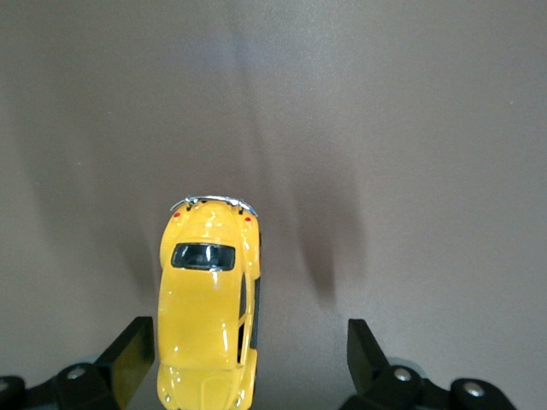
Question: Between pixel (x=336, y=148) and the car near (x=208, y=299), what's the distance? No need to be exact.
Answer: Somewhere around 4 inches.

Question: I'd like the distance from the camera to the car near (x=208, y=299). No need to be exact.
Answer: It's roughly 5 inches from the lens.

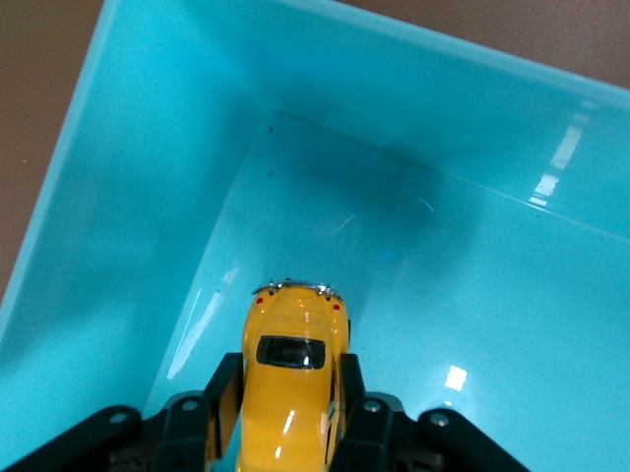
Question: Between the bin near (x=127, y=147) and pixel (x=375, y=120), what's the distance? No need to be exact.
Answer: Somewhere around 4 inches.

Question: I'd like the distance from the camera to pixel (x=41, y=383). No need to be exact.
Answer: It's roughly 5 inches from the lens.

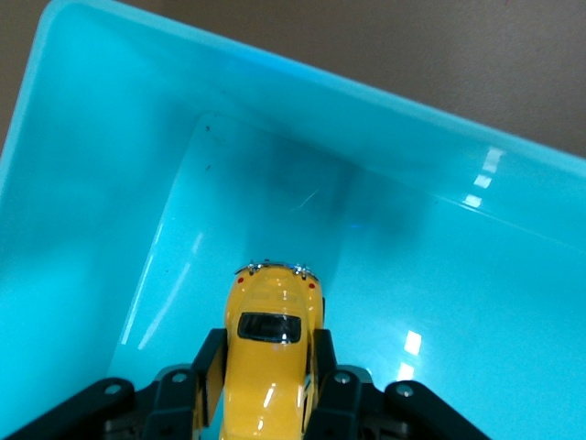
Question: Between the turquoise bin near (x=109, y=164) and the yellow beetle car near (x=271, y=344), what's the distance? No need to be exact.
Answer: Somewhere around 4 inches.

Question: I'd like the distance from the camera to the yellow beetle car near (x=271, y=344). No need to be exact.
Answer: It's roughly 6 inches from the lens.

